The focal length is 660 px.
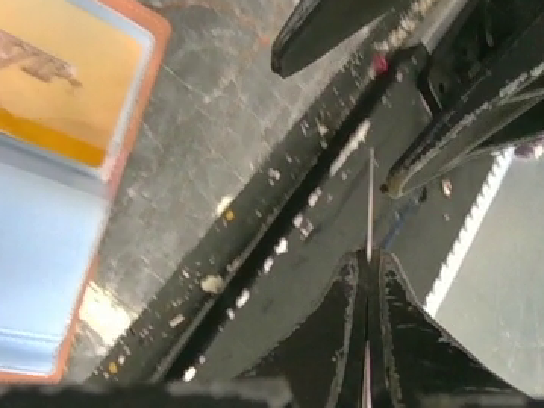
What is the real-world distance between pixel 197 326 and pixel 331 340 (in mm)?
224

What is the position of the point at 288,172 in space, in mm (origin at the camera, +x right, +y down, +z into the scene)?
(10, -17, 346)

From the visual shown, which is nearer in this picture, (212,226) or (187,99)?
(187,99)

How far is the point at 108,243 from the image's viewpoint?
27.0 centimetres

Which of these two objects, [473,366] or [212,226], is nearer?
[473,366]

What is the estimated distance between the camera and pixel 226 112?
12.09 inches

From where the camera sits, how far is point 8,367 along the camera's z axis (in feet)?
0.773

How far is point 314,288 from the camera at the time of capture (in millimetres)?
343

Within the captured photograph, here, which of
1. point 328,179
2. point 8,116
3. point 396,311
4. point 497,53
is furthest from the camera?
point 328,179

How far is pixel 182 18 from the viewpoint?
292 mm

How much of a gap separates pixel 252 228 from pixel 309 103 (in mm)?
75

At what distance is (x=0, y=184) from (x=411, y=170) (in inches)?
5.54

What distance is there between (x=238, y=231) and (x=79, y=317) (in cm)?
9.0

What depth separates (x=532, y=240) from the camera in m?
0.497

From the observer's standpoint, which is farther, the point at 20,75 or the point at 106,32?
the point at 106,32

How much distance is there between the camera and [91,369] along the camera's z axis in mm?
266

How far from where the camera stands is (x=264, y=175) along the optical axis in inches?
13.07

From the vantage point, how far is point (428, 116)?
1.346 ft

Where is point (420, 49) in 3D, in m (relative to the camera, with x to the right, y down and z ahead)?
(0.095, -0.099, 0.408)

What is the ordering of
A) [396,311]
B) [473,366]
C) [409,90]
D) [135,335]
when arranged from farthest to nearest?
1. [409,90]
2. [135,335]
3. [396,311]
4. [473,366]

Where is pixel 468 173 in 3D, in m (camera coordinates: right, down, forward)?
(0.134, -0.021, 0.433)

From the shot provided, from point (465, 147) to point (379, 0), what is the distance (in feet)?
0.182

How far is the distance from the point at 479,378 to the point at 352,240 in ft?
0.941
